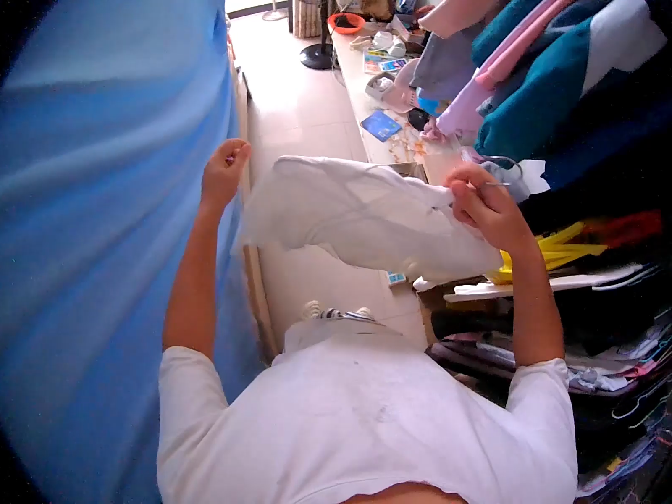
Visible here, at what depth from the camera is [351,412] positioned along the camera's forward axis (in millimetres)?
199

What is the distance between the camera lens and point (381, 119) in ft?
3.468

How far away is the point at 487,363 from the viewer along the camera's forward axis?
64.8 centimetres

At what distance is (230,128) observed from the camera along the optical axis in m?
0.816

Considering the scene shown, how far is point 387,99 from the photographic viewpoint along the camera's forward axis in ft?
3.447

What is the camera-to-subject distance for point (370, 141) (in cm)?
105.9

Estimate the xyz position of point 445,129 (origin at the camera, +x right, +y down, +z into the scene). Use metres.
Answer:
(0.286, -0.329, 0.591)

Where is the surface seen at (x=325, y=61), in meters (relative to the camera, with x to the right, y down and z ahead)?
(-0.110, -1.369, 1.500)

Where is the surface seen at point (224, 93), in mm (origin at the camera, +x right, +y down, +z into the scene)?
(-431, -588, 770)

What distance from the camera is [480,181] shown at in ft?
0.745

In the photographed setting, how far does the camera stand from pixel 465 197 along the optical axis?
242mm

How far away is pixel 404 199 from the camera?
0.292m
